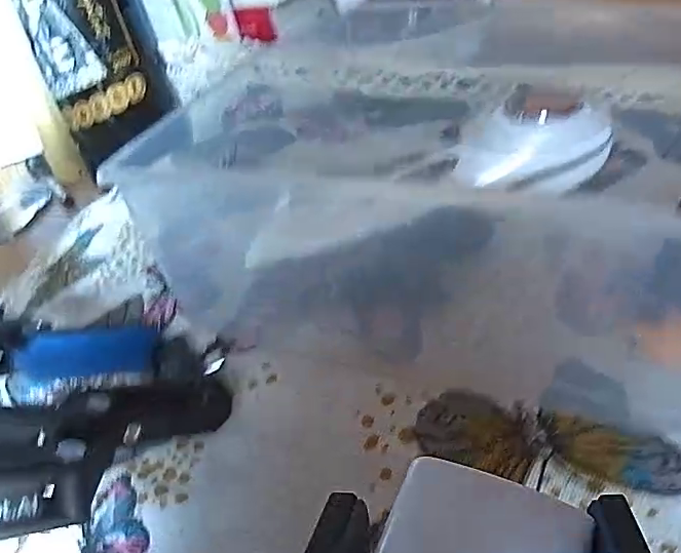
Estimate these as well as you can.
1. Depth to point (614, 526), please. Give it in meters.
~0.093 meters.
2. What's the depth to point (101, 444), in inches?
~5.9 inches.
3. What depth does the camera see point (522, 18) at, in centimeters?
~26.0 centimeters.
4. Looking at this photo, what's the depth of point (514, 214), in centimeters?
~12.7 centimeters.
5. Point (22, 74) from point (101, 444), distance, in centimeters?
~35.5 centimeters.
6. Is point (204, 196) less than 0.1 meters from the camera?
No.
